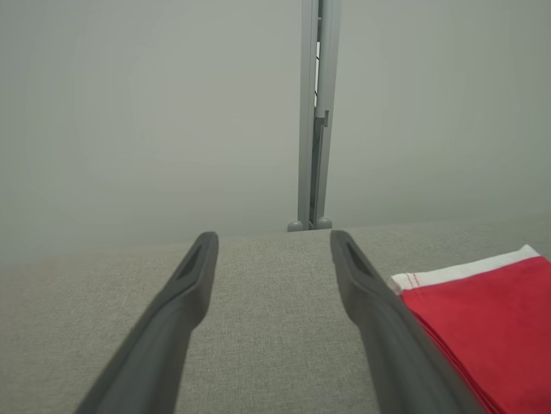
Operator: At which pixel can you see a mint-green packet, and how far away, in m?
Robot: I can't find the mint-green packet in this picture.
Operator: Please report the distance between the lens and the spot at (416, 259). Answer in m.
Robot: It's roughly 0.327m from the lens.
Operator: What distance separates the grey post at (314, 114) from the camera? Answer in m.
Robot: Depth: 0.628m.
